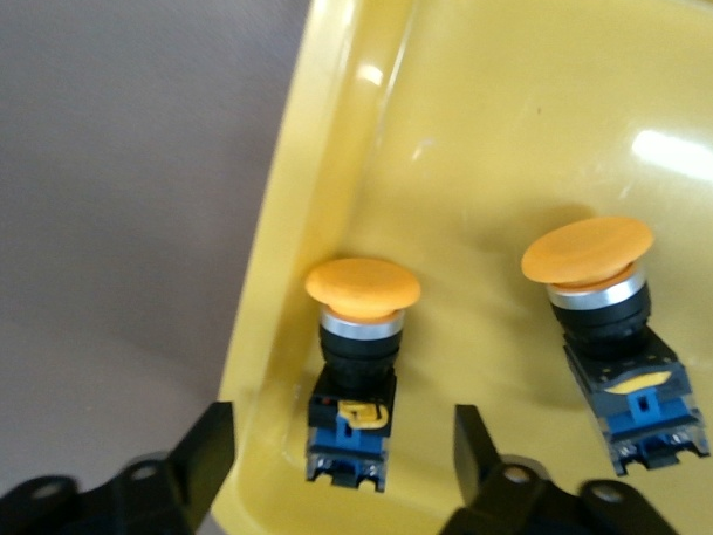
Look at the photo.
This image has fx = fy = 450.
Pointing the fingers straight at the yellow tray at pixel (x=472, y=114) calls for a shift of 43 mm right and 109 mm up.
To line the gripper up with the yellow-capped button at pixel (x=365, y=289), it needs to move 7 mm right.
